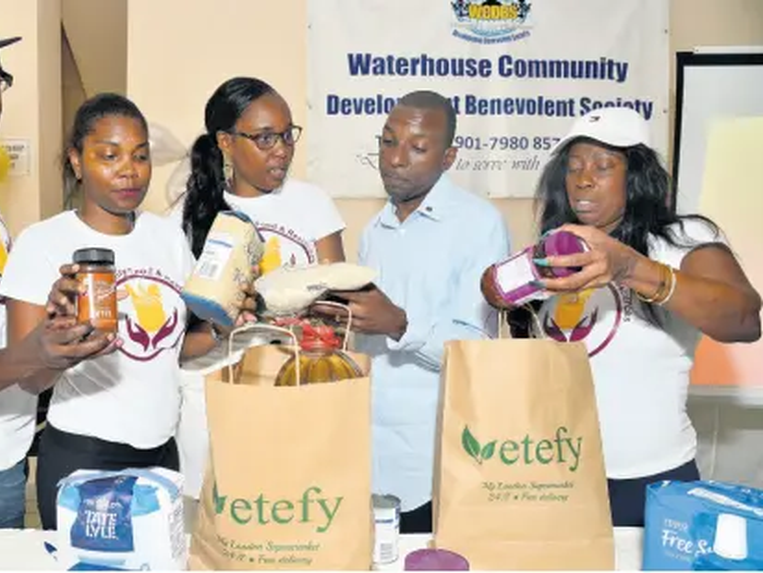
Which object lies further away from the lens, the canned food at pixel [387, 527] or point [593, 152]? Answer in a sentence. In this photo, of the canned food at pixel [387, 527] and point [593, 152], the more distant one is point [593, 152].
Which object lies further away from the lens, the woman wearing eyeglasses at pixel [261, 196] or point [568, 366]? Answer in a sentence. In this photo, of the woman wearing eyeglasses at pixel [261, 196] and point [568, 366], the more distant one is the woman wearing eyeglasses at pixel [261, 196].
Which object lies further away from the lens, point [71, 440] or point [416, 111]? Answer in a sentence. In this photo, of point [71, 440] and point [416, 111], the more distant one is point [416, 111].
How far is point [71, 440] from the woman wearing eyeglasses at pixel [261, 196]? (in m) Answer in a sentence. A string stretched from point [71, 440] to the woman wearing eyeglasses at pixel [261, 196] would measure 0.6 m.
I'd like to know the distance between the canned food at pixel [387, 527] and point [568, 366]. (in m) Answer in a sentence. A string stretched from the canned food at pixel [387, 527] to point [568, 366] would measure 0.3 m.
